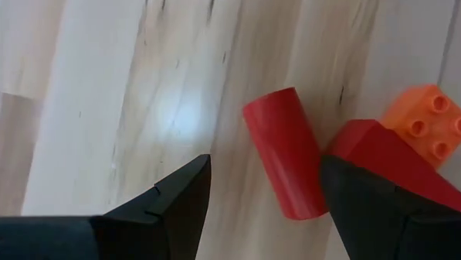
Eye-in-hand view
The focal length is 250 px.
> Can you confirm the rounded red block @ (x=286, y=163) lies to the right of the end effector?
yes
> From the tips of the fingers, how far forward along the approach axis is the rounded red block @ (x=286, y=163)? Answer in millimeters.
7
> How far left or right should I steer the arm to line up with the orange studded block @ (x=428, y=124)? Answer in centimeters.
right by 8.4
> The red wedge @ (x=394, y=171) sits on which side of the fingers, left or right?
right
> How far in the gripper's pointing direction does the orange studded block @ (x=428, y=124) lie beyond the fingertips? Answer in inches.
0.8
